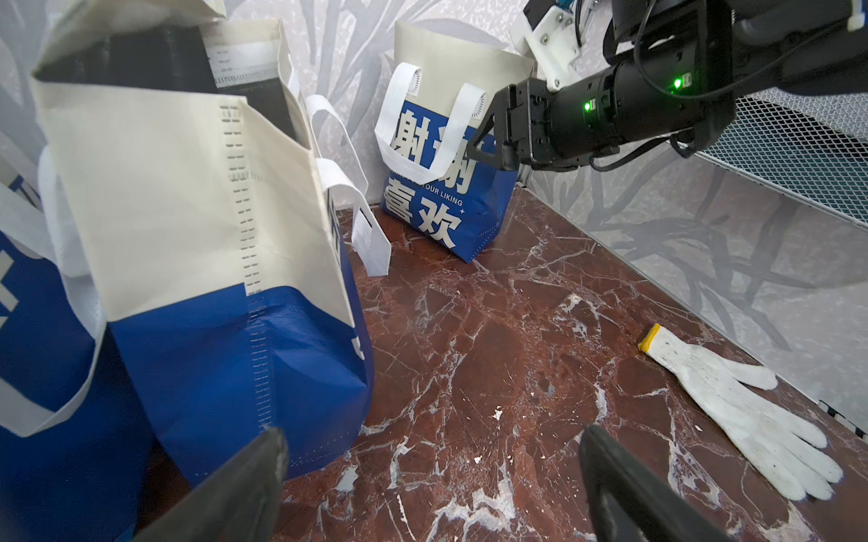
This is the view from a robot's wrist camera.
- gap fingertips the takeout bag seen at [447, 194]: 350 mm.
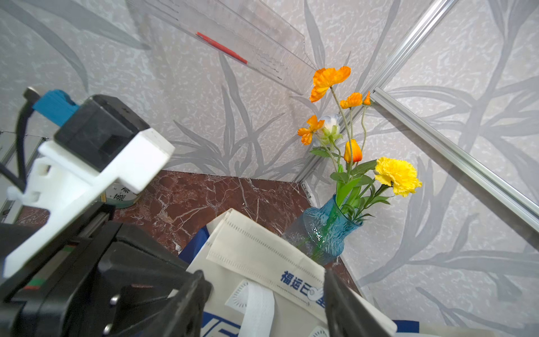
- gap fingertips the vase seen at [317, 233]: 371 mm.
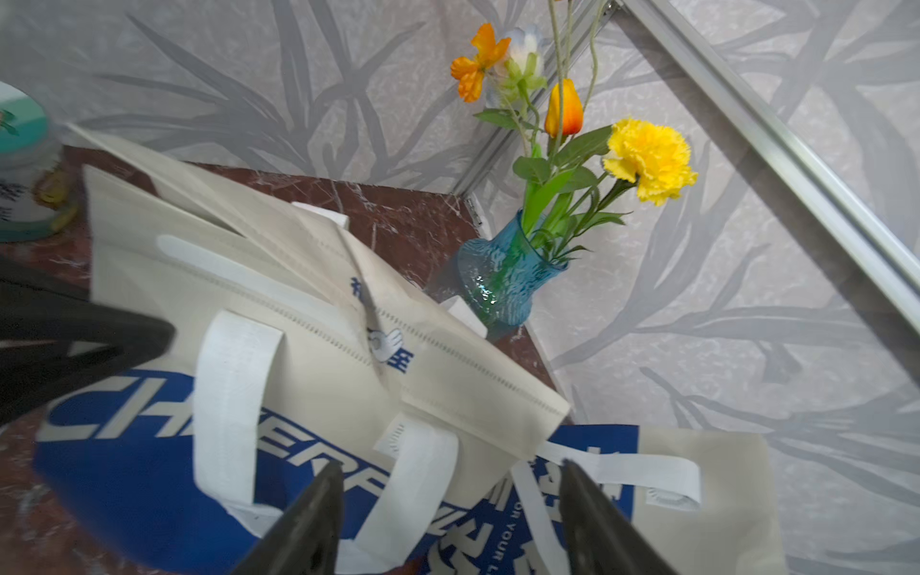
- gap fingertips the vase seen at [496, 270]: 304 mm.
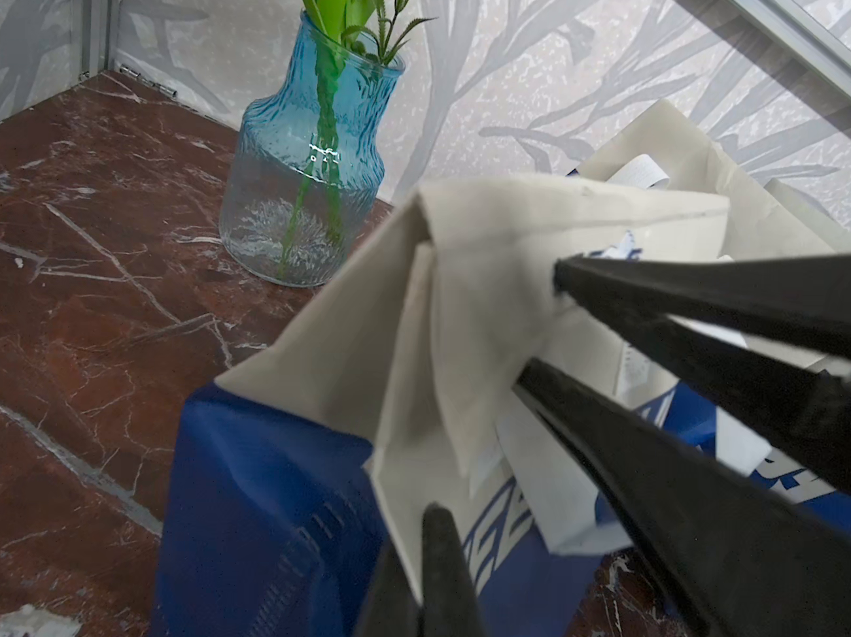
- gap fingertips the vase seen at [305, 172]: 291 mm.
